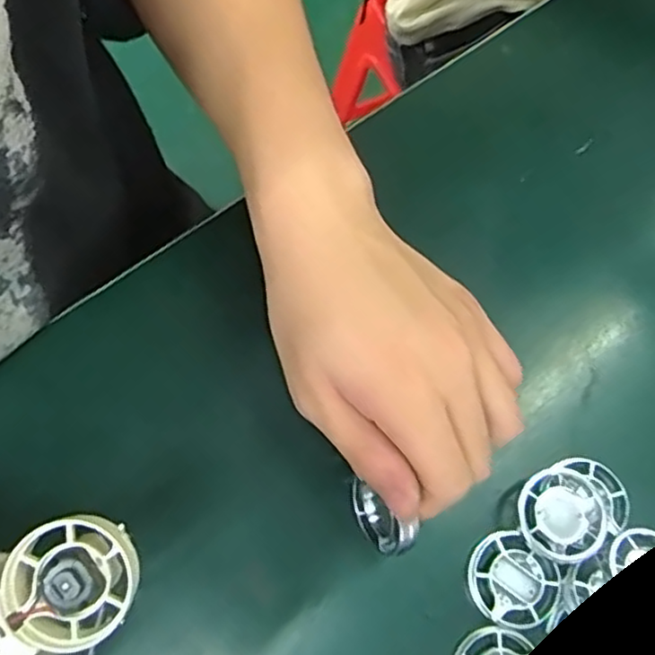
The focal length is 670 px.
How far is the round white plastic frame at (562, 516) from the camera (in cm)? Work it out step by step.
Edges: (562, 467), (562, 564)
Real size ≈ 4.2 cm
Size in pixels = 564 − 467 = 97 px
Depth = focal length × real size / size in pixels = 670 × 4.2 / 97 = 29.0 cm
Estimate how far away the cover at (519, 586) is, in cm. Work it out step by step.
Edges: (513, 530), (513, 629)
Real size ≈ 4.2 cm
Size in pixels = 629 − 530 = 99 px
Depth = focal length × real size / size in pixels = 670 × 4.2 / 99 = 28.4 cm
